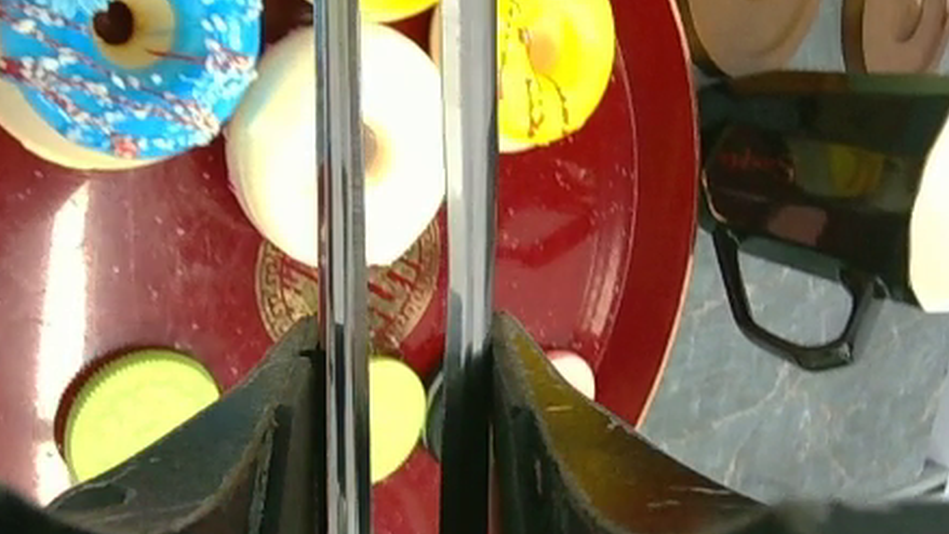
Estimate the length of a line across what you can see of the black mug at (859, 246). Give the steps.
True size ≈ 9.9 cm
Edges: (859, 76), (859, 346)
Size in the image = 346 - 76 = 270 px
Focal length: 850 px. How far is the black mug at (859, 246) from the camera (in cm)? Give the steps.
Distance from the camera = focal length × true size / size in the image = 850 × 9.9 / 270 = 31.2 cm
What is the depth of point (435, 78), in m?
0.242
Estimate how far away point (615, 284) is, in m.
0.358
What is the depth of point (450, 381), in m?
0.115
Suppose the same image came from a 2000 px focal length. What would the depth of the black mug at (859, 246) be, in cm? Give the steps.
Distance from the camera = focal length × true size / size in the image = 2000 × 9.9 / 270 = 73.3 cm
